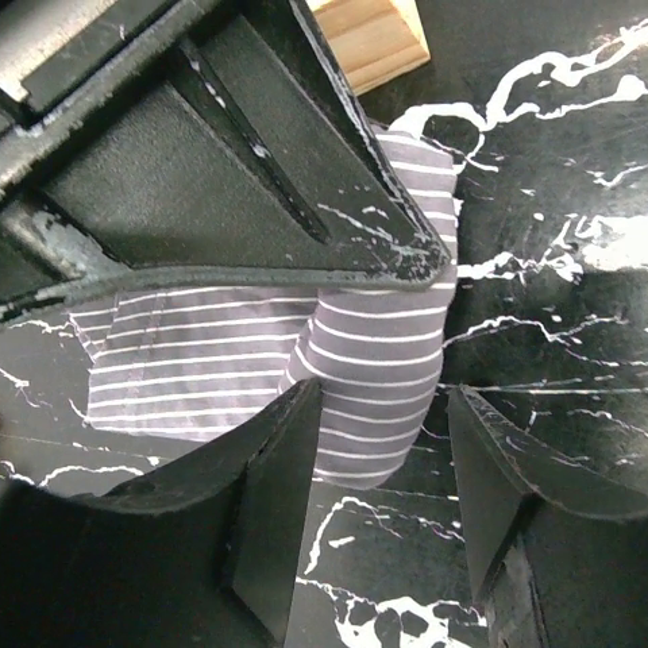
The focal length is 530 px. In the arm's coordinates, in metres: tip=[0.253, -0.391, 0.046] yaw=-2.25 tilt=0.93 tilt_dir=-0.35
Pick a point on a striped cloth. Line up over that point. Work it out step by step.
Striped cloth: pixel (191, 361)
Spot straight below the gripper: (386, 395)
Offset right in the picture ≈ -0.084 m
Offset up in the picture ≈ 0.007 m
Picture right, in the arm's axes = (cos(yaw), sin(yaw)) = (cos(-2.25), sin(-2.25)) = (-0.628, -0.778)
Picture up, in the arm's axes = (-sin(yaw), cos(yaw)) = (0.778, -0.628)
Move = offset right × picture right + offset up × picture up = -0.084 × (-0.628, -0.778) + 0.007 × (0.778, -0.628) = (0.058, 0.061) m
Goal = tip + move = (0.253, -0.391) + (0.058, 0.061) = (0.311, -0.330) m
Distance to move = √(0.058² + 0.061²) = 0.084 m
Lined up before moving (within 0.02 m)? 0.084 ≥ 0.02, so no
